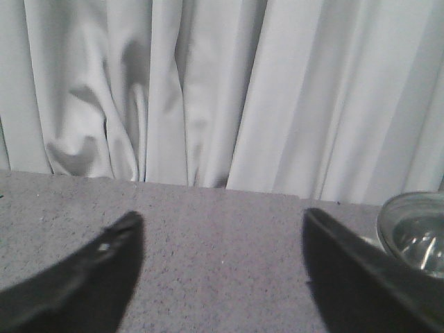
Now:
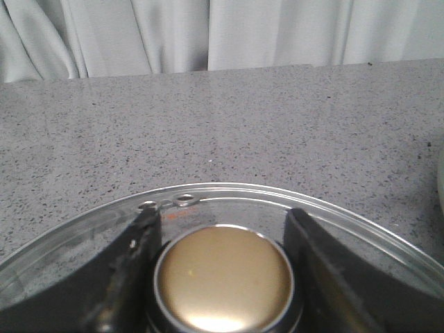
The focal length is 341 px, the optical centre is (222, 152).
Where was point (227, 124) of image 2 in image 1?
[235, 236]
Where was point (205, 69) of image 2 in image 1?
[224, 187]
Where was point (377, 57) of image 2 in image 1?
[346, 199]
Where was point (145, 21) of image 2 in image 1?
[191, 153]
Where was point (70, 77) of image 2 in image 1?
[132, 179]
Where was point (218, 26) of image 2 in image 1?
[238, 163]
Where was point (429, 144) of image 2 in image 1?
hidden
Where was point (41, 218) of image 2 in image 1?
hidden
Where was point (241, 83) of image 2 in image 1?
[248, 204]
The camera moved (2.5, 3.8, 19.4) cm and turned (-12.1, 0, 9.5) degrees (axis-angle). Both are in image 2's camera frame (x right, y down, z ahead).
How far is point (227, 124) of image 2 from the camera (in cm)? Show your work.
Match in image 1: (235, 236)
Lens distortion: small
Without the rotation = (235, 236) rotated by (12.1, 0, -9.5) degrees = (242, 159)
Shift in y = 159 − 124 = 35 px
Pixels from centre = 159 − 152 = 7 px
Depth = (focal length × move down − pixels from centre × move ahead) / shift = (341 × 3.8 − 7 × 19.4) / 35 = (1295.8 − 135.8) / 35 = 1160 / 35 = 33.1 cm
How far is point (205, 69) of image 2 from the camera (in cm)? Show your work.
Match in image 1: (224, 187)
Lens distortion: small
Without the rotation = (224, 187) rotated by (12.1, 0, -9.5) degrees = (224, 114)
Shift in y = 114 − 69 = 45 px
Pixels from centre = 114 − 152 = -38 px
Depth = (focal length × move down − pixels from centre × move ahead) / shift = (341 × 3.8 − (-38) × 19.4) / 45 = (1295.8 − (-737.2)) / 45 = 2033 / 45 = 45.2 cm
